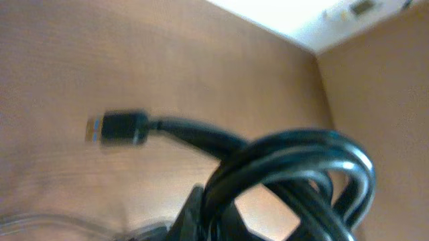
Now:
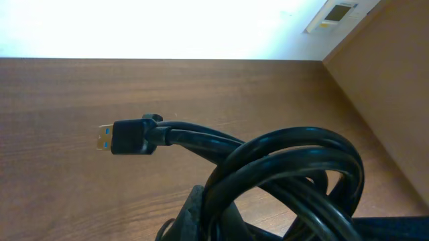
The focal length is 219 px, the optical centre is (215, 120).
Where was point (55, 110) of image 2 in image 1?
out of view
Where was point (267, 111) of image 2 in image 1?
[261, 85]
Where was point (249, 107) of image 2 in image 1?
[246, 74]
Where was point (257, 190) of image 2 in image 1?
hidden
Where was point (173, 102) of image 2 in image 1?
[170, 35]
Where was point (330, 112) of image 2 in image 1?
[311, 107]
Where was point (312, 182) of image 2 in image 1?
on the gripper
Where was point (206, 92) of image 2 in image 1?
[208, 38]
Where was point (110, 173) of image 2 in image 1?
[67, 100]
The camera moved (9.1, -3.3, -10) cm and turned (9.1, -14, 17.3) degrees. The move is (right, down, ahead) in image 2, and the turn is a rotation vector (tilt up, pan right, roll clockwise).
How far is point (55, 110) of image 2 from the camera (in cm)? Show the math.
Match in image 1: out of view, so can't triangulate
Depth by eye ≈ 45.7 cm
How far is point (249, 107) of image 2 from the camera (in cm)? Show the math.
Match in image 1: (246, 74)
Lens distortion: small
With the camera's turn undone = (246, 74) rotated by (-9.1, 14, -17.3) degrees = (291, 92)
Parallax in x = 291 - 249 = 42 px
Pixels from centre = 291 - 215 = 76 px
Depth = (focal length · move right - pixels from centre · move ahead) / parallax = (219 · 9.1 - 76 · (-10)) / 42 = (1992.9 - (-760)) / 42 = 2752.9 / 42 = 65.5 cm
